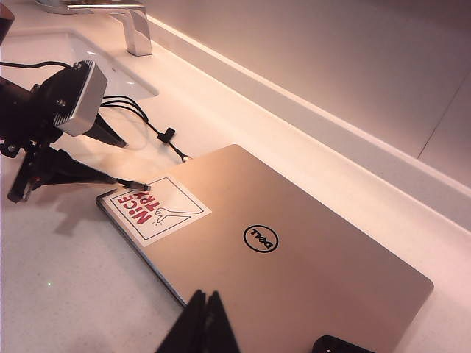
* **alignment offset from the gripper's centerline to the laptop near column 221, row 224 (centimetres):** 1.7 left; 17.0 down
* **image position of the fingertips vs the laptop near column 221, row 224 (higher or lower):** lower
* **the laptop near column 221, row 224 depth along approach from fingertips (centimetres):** 23.8
